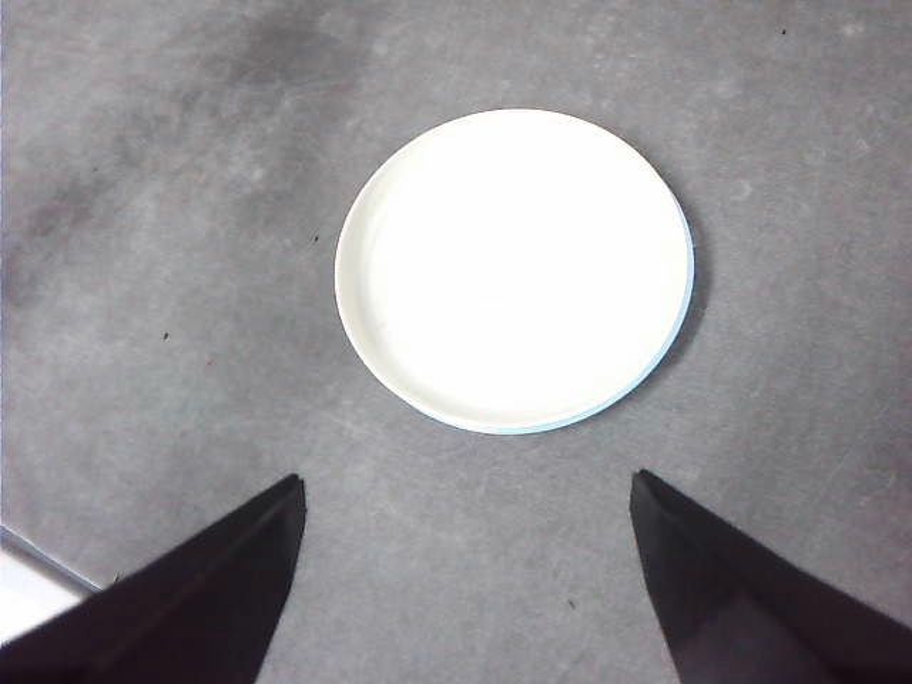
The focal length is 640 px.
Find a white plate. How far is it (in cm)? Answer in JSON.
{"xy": [513, 262], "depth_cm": 39.7}
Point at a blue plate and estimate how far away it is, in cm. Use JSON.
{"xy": [681, 301], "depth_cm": 34.5}
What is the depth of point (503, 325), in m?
0.383
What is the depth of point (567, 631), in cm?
31.9
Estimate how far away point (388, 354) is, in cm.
38.3
